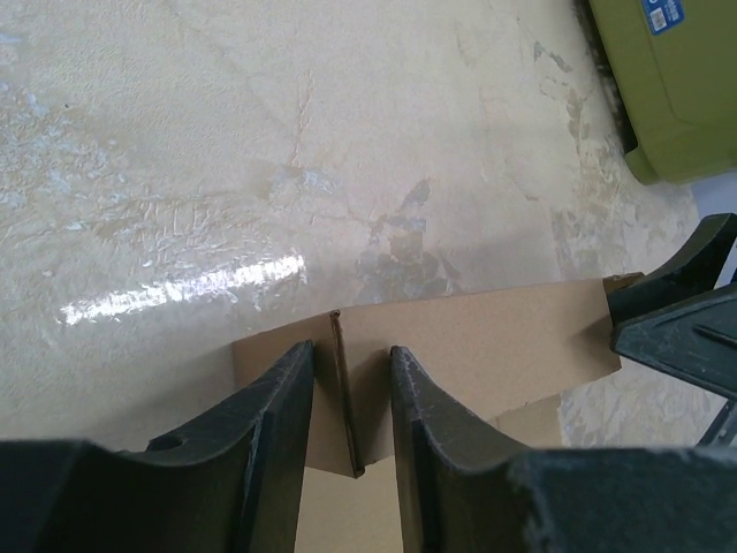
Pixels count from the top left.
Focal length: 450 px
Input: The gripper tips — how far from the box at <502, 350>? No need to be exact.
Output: 7 centimeters.
